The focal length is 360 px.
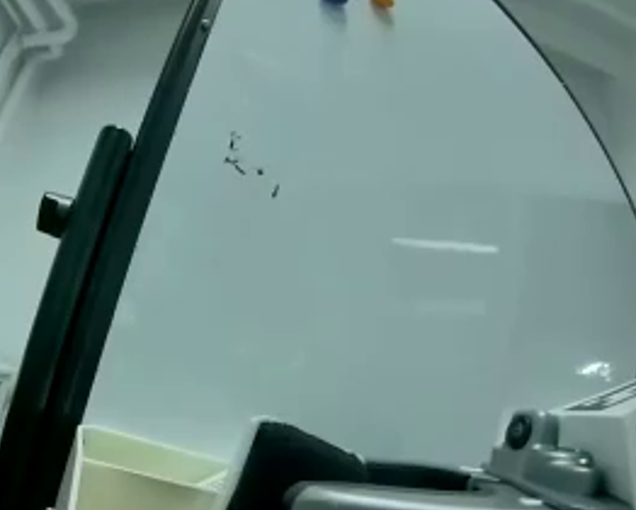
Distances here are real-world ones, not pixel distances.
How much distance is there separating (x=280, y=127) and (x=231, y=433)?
21.0 centimetres

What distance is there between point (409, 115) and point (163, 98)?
0.22m

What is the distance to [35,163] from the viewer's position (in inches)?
67.62

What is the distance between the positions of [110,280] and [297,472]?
137 millimetres

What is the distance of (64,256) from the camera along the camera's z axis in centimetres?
15.8

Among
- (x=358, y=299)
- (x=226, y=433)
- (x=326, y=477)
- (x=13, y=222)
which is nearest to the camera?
(x=326, y=477)

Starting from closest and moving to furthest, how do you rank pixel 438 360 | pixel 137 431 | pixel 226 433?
pixel 137 431 → pixel 226 433 → pixel 438 360

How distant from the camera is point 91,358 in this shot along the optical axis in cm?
16.2

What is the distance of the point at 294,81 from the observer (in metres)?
0.29

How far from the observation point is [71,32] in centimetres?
187.4

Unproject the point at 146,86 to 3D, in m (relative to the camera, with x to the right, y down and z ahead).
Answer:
(-0.901, -1.043, 1.999)

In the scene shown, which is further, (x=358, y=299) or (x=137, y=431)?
(x=358, y=299)

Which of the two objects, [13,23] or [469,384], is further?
[13,23]

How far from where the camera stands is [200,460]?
181mm

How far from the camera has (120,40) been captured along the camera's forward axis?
2084 mm

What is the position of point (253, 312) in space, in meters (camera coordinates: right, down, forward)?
(-0.038, 0.035, 0.228)

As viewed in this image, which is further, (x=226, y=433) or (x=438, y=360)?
(x=438, y=360)

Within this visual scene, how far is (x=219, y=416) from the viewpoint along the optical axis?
201 mm

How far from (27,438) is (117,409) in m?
0.05

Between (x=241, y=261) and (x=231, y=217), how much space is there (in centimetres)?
2.8

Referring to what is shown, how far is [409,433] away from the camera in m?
0.29

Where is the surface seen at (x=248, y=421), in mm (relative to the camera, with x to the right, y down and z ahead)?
(-37, 102, 212)

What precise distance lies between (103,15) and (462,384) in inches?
115.40
